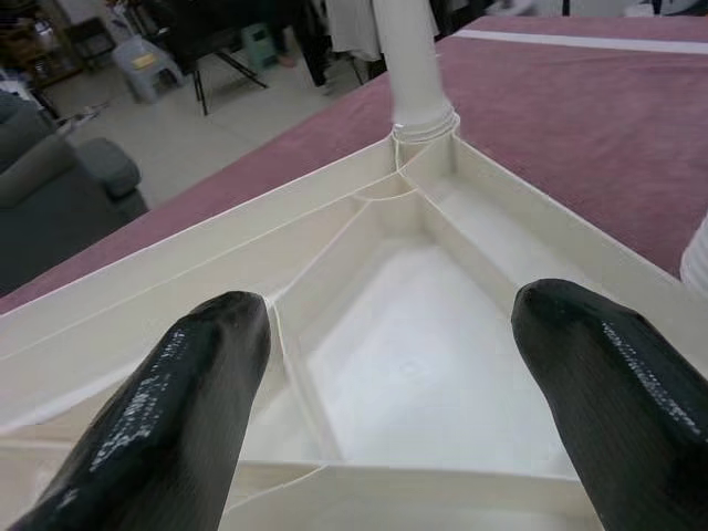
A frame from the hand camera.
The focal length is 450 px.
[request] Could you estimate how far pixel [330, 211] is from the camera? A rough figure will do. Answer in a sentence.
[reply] From the viewpoint of this photo, pixel [330, 211] is 30 cm away.
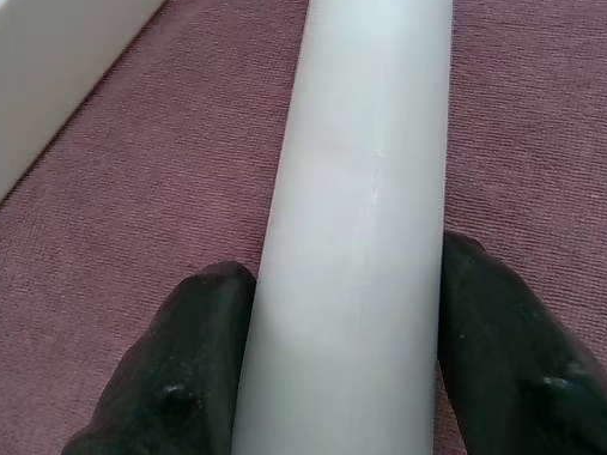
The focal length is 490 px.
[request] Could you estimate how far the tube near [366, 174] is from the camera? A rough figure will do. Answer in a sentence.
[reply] From the viewpoint of this photo, the tube near [366, 174] is 9 cm away.
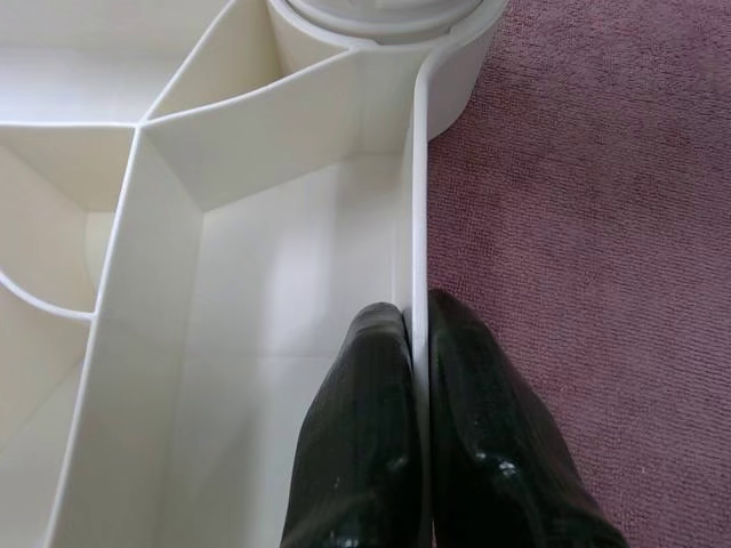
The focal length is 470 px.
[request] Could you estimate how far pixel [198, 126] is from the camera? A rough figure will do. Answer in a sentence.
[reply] From the viewpoint of this photo, pixel [198, 126] is 13 cm away.
